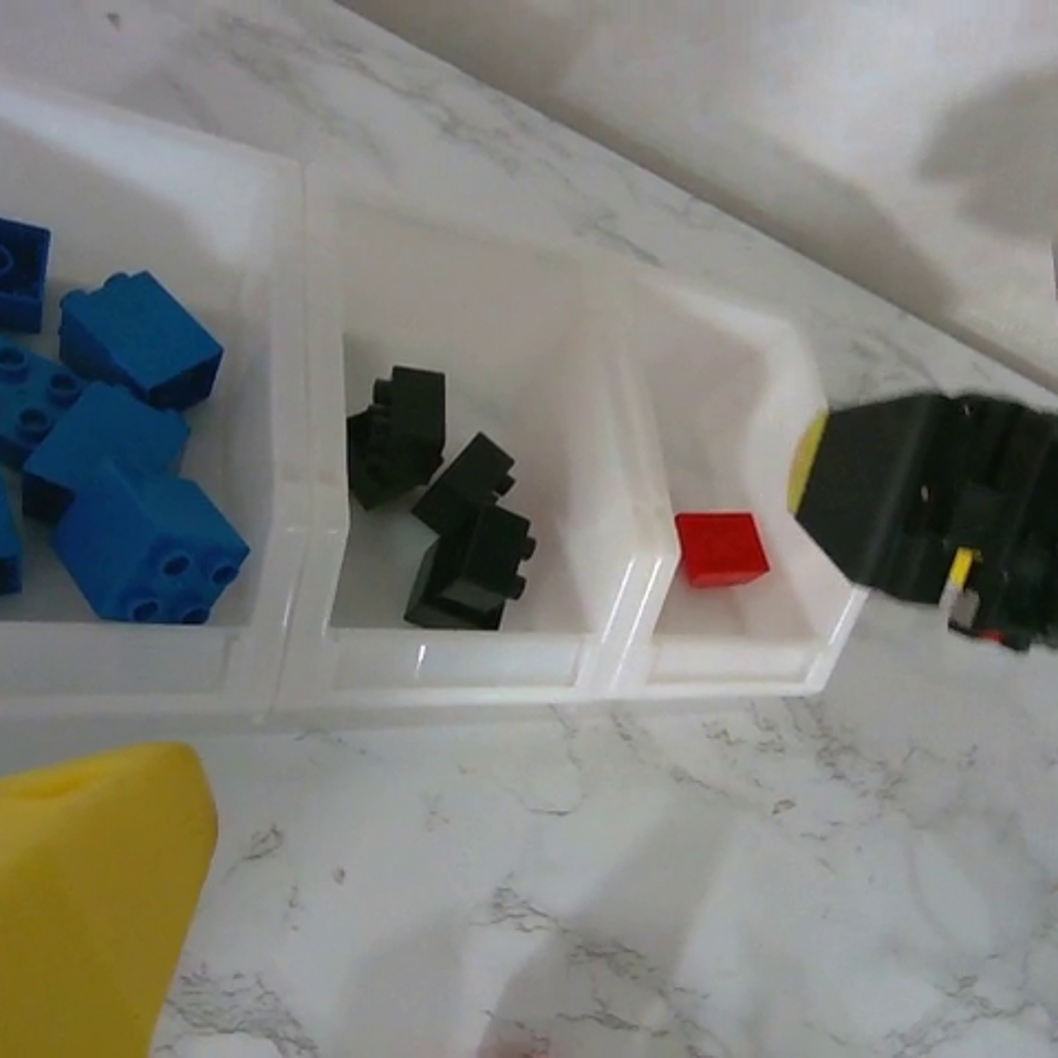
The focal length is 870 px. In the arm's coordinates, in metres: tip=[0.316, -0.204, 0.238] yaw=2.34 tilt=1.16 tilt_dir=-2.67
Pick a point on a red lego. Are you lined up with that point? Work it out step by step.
Red lego: at (721, 547)
Going straight down, the gripper lands at: (218, 944)
Error right in the picture ≈ 0.175 m
Error up in the picture ≈ 0.182 m
Picture right, in the arm's axes = (cos(yaw), sin(yaw)) = (cos(2.34), sin(2.34)) = (-0.696, 0.718)
Picture up, in the arm's axes = (-sin(yaw), cos(yaw)) = (-0.718, -0.696)
Move = error right * picture right + error up * picture up = 0.175 * (-0.696, 0.718) + 0.182 * (-0.718, -0.696) = (-0.252, -0.001) m
New position = tip + move = (0.316, -0.204) + (-0.252, -0.001) = (0.064, -0.205) m
Length of the move = sqrt((-0.252)^2 + (-0.001)^2) = 0.252 m
Lined up (within 0.02 m)? 0.252 >= 0.02, so no
